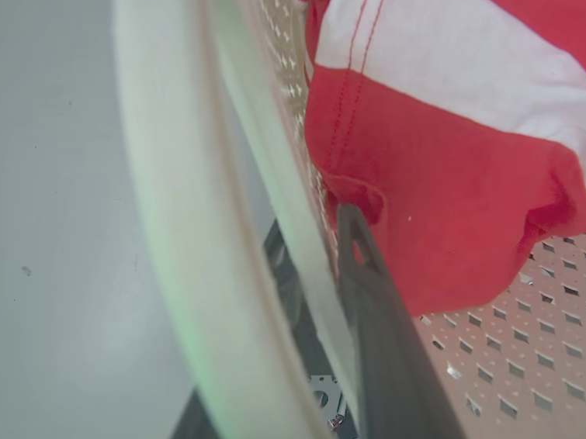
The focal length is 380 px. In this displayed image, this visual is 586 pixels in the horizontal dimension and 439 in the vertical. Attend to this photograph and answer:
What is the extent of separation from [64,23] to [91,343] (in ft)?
1.231

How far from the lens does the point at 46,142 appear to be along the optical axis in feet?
1.477

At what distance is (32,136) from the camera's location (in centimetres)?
44.7

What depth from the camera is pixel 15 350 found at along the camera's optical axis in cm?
50.8

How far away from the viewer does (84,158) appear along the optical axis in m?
0.458

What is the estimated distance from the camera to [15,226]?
1.578 feet

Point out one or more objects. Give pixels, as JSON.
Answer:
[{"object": "red-and-white garment", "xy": [455, 119]}, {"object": "white handle", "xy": [168, 158]}]

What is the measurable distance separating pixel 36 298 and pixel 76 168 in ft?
0.585

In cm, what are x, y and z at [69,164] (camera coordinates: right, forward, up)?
(-25.9, 46.0, 6.5)

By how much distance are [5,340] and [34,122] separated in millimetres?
280

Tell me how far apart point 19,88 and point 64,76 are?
5.1cm

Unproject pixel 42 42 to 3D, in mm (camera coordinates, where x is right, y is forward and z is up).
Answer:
(-271, 415, 192)

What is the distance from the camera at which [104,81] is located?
43.1cm

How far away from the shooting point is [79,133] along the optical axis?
44.8 cm

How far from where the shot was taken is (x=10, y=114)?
43.8 centimetres
